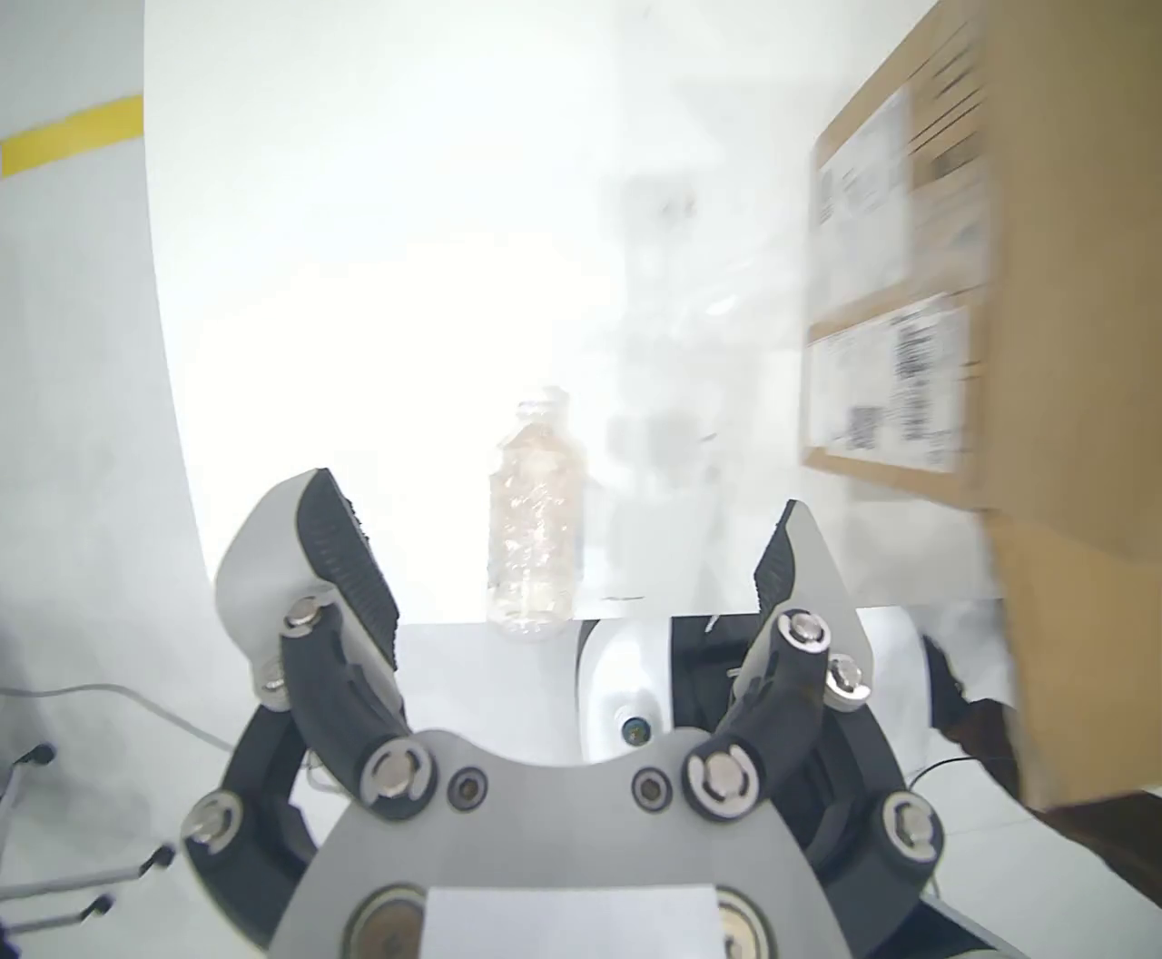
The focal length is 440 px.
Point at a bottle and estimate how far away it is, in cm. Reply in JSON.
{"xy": [533, 519], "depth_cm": 30.2}
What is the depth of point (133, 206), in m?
0.92
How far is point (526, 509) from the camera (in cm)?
30.0
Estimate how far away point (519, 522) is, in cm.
29.8
